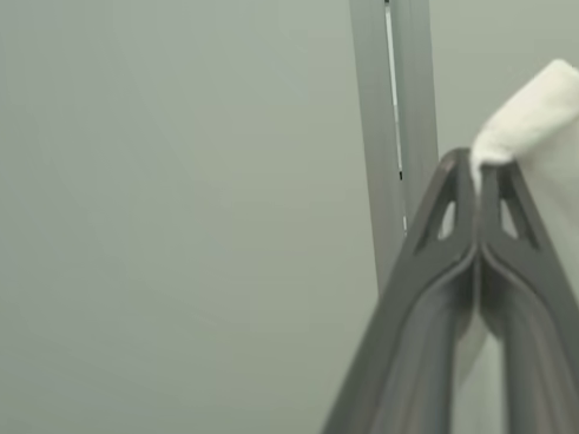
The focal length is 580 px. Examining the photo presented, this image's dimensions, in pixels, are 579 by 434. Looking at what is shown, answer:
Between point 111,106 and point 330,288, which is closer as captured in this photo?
point 111,106

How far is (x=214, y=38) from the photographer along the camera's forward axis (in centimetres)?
50.4

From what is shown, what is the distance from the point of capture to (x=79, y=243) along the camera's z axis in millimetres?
551

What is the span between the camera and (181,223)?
1.803ft

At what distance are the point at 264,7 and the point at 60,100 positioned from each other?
17.7 centimetres

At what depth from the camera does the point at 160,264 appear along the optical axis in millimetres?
561

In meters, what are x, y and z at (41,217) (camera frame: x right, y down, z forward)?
(-0.195, -0.003, 0.542)

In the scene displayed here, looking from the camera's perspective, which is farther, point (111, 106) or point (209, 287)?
point (209, 287)

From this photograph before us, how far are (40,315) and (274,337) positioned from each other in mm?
195

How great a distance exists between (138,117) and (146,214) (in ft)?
0.273

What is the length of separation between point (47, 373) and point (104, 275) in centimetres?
10.2

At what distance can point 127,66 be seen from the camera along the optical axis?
1.671ft

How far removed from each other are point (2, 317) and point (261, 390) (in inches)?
8.97

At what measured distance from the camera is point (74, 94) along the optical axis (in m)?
0.514

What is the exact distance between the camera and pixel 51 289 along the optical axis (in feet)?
1.847

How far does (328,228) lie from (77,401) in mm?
266

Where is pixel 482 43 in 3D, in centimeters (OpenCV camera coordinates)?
(17.8, -16.4, 51.1)

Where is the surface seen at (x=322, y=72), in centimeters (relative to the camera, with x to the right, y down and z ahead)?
(2.7, -12.8, 51.5)

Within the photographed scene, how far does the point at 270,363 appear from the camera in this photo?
601 millimetres

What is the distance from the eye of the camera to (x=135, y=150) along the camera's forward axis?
52.9 centimetres
